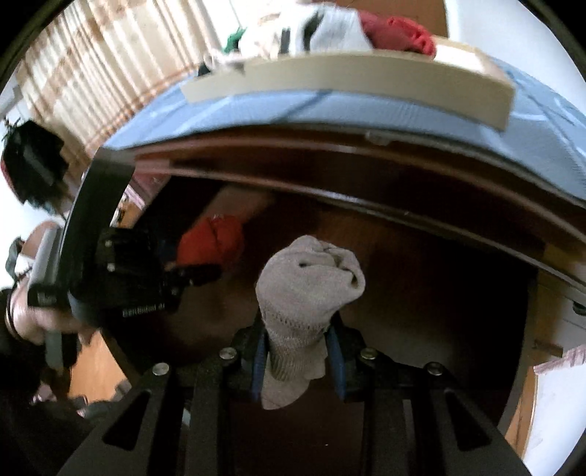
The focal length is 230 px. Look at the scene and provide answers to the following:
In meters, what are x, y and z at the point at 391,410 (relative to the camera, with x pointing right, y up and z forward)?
(0.027, -0.044, 0.047)

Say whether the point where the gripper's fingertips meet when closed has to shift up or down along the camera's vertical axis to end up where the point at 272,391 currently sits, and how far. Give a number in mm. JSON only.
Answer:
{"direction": "down", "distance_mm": 36}

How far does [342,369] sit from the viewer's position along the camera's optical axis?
0.07 metres

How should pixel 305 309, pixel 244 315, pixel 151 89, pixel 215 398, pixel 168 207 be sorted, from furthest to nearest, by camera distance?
pixel 151 89
pixel 168 207
pixel 244 315
pixel 305 309
pixel 215 398

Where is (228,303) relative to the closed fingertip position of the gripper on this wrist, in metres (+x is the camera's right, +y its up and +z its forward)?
(-0.063, -0.010, 0.068)

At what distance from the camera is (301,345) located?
94 mm

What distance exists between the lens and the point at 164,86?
0.97m

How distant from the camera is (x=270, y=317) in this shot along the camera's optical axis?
0.289 feet

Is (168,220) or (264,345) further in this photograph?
(168,220)

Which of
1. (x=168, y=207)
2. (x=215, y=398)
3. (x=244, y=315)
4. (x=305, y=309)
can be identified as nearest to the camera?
(x=215, y=398)

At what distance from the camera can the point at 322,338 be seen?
0.326ft

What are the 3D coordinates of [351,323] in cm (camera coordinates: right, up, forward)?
(4.2, -5.4, 16.3)

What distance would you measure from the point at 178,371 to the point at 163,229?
23.9 cm

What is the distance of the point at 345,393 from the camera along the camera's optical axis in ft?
0.20

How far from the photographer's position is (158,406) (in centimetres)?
4.5

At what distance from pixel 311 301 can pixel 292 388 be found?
59 mm

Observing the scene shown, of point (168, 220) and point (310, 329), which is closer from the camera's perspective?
point (310, 329)

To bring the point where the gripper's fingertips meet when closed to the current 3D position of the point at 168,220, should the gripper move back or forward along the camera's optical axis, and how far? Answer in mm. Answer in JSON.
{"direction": "forward", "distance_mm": 131}

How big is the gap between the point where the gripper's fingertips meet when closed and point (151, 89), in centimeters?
171.1

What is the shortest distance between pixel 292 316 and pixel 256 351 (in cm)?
2.0

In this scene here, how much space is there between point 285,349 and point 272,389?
0.03 m

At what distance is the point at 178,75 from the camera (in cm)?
92.4

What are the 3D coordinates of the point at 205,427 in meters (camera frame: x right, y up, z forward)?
(-0.024, -0.045, 0.042)

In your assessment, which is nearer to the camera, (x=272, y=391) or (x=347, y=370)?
(x=347, y=370)

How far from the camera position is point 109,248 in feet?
0.39

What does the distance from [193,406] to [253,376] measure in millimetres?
25

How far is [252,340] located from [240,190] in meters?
0.23
